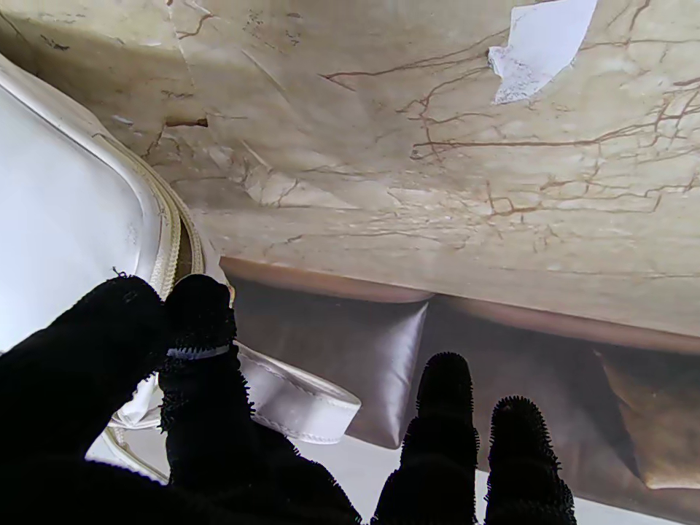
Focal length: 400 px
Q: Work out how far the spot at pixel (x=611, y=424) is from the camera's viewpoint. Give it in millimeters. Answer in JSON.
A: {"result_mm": 478}
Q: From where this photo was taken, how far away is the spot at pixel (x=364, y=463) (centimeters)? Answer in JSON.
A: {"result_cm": 50.3}
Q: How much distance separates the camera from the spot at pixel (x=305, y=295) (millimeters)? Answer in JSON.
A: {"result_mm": 607}
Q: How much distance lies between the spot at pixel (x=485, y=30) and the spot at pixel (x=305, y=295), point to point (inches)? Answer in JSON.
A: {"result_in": 19.5}
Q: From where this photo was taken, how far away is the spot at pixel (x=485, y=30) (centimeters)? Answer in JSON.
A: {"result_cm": 14.4}
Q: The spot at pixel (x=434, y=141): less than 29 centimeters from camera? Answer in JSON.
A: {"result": true}
